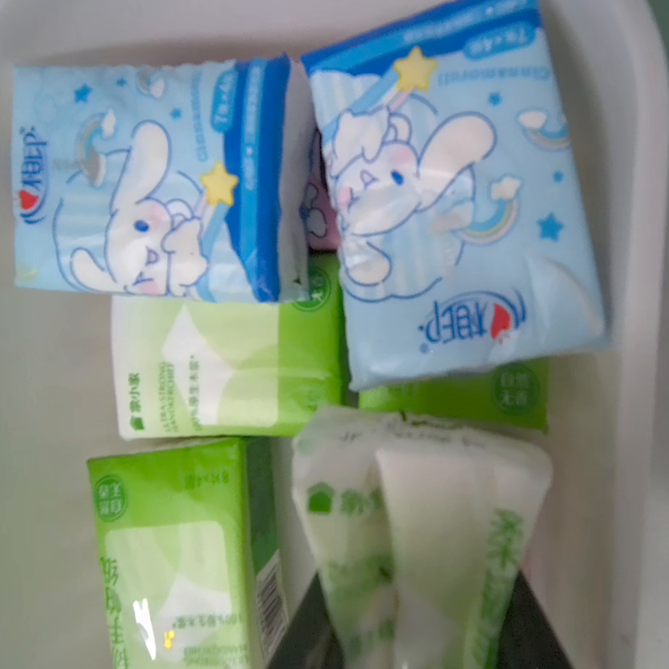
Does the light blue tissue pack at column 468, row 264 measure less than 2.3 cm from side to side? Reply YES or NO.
NO
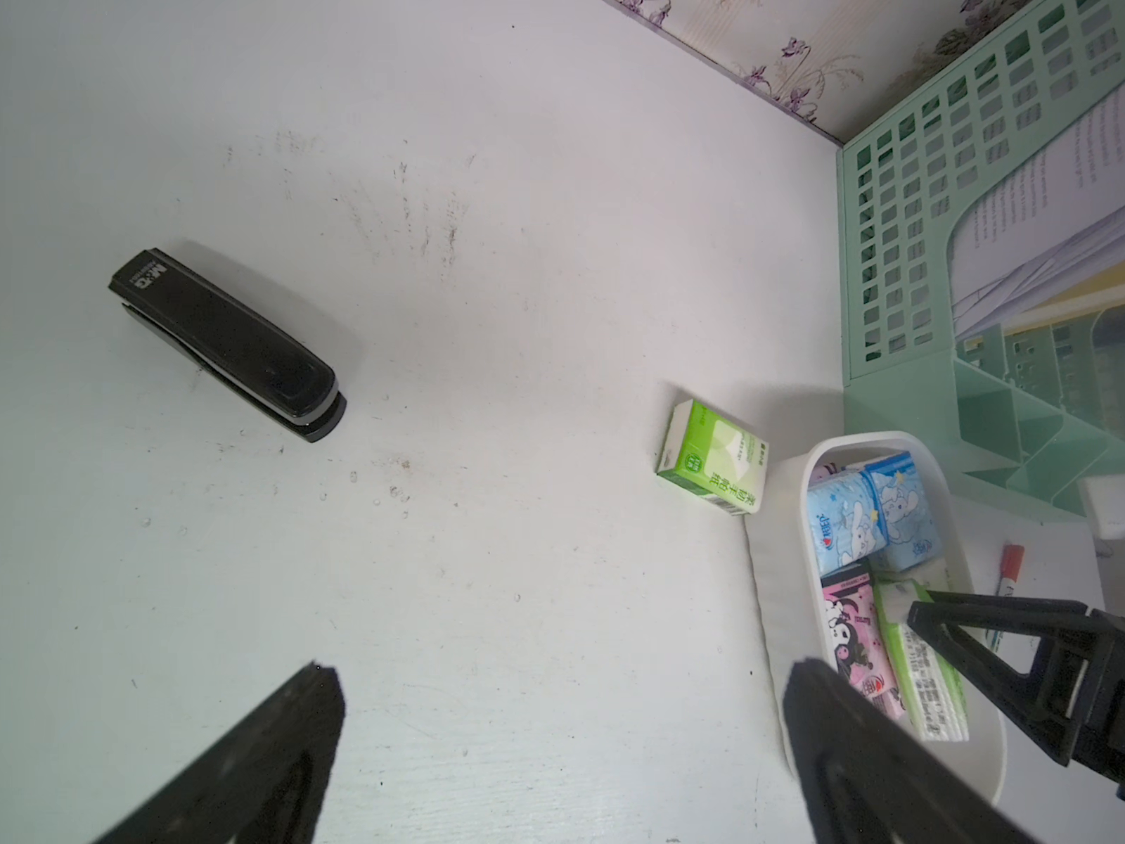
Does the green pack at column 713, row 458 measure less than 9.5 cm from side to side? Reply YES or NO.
YES
